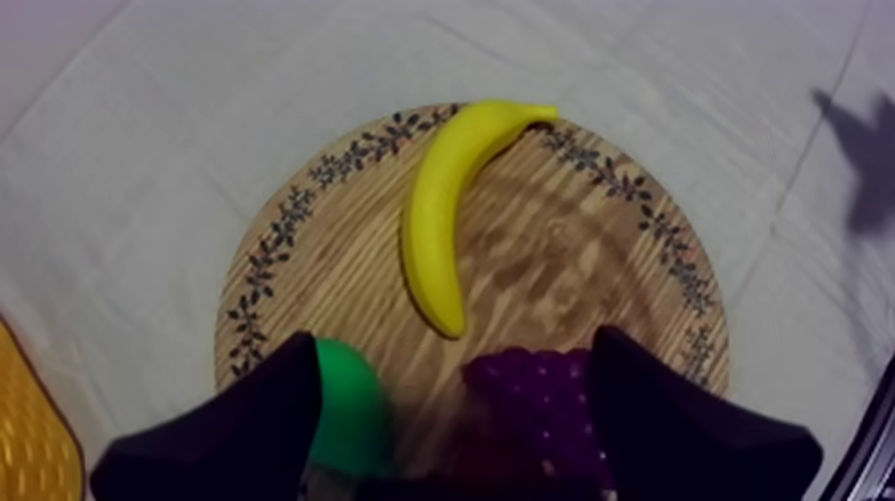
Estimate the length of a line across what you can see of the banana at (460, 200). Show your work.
Actual size: about 14.5 cm
Edge pixels: (415, 307), (504, 101)
Size in pixels = sqrt((504 - 415)^2 + (307 - 101)^2) = 224 px
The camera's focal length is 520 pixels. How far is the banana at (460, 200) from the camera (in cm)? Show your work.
Depth = focal length * actual size / size in pixels = 520 * 14.5 / 224 = 33.7 cm
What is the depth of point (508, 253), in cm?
33.3
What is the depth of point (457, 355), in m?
0.318
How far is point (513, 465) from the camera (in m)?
0.261
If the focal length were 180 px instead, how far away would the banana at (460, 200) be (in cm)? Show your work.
Depth = focal length * actual size / size in pixels = 180 * 14.5 / 224 = 11.7 cm
